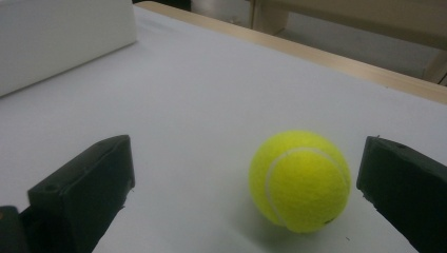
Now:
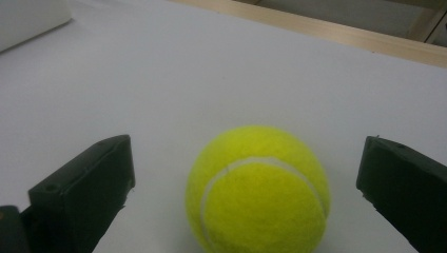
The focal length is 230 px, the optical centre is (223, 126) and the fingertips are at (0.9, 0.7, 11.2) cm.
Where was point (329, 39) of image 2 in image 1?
[349, 73]
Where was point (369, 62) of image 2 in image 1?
[383, 95]
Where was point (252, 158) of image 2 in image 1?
[303, 147]
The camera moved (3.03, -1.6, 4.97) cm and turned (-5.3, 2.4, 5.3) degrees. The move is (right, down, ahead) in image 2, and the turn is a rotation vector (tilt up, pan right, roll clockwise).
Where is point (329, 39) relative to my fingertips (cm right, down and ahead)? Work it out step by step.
In image 1: (349, 73)
Lens distortion: small
Corrected for the turn = (349, 73) rotated by (5.3, -2.4, -5.3) degrees = (334, 40)
Disparity in x = 334 - 329 = 5 px, too small to triangulate
Depth by eye ≈ 29.9 cm
Right of the camera ≈ 13.9 cm
Down from the camera ≈ -11.4 cm
From the fingertips = (right, down, depth) - fingertips = (13.9, -11.4, 29.9) - (0.9, 0.7, 11.2) = (13.0, -12.1, 18.7) cm
Would the fingertips close on that exact spot? no
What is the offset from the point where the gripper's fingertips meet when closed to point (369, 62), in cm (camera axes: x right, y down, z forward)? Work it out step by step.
In image 1: (383, 95)
Lens distortion: small
Corrected for the turn = (383, 95) rotated by (5.3, -2.4, -5.3) degrees = (368, 60)
Disparity in y = 60 - 62 = -2 px, too small to triangulate
Depth by eye ≈ 24.1 cm
Right of the camera ≈ 15.5 cm
Down from the camera ≈ -6.7 cm
From the fingertips = (right, down, depth) - fingertips = (15.5, -6.7, 24.1) - (0.9, 0.7, 11.2) = (14.6, -7.4, 12.9) cm
Would the fingertips close on that exact spot? no
